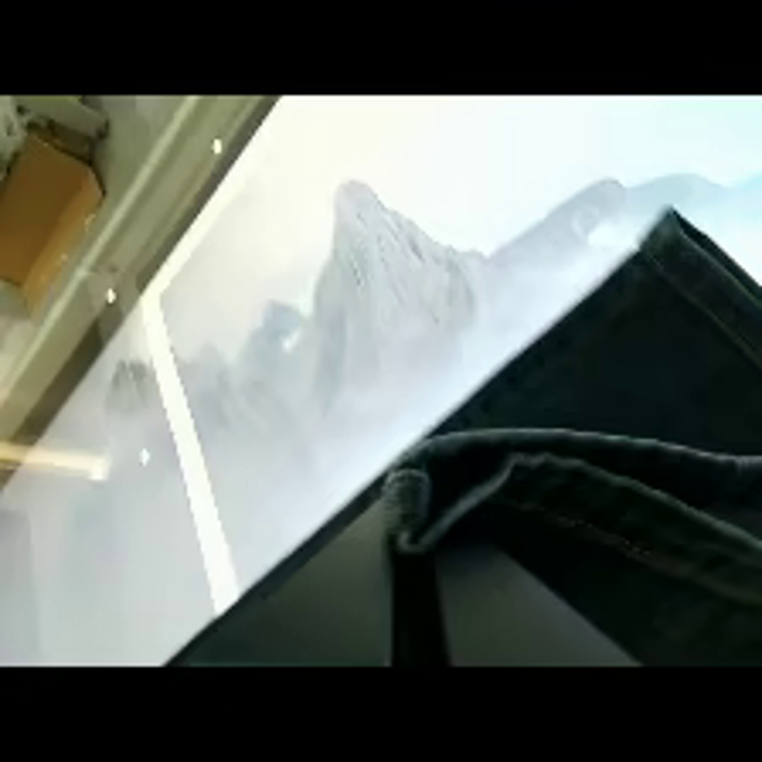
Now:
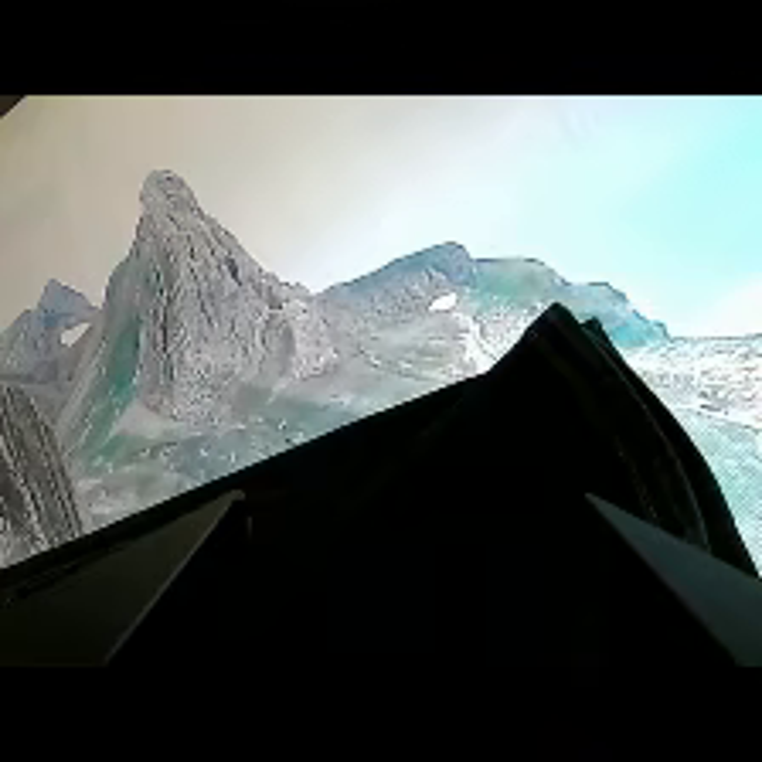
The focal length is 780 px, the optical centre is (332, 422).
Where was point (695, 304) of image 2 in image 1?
out of view
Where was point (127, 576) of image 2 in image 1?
on the gripper
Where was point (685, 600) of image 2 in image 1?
on the gripper
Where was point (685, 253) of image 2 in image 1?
out of view
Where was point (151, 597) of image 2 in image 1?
on the gripper
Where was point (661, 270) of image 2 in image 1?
out of view
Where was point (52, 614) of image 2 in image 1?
on the gripper
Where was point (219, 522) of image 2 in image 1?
on the gripper
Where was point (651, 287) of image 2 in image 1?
out of view
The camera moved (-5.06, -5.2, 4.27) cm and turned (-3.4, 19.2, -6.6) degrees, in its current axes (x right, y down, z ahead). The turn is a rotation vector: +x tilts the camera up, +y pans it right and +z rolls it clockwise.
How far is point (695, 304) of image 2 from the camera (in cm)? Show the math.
Same point in image 1: out of view, so can't triangulate
Depth ≈ 29.2 cm
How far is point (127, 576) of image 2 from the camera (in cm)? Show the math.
Same point in image 1: it moves with the camera, so can't triangulate
Depth ≈ 11.7 cm
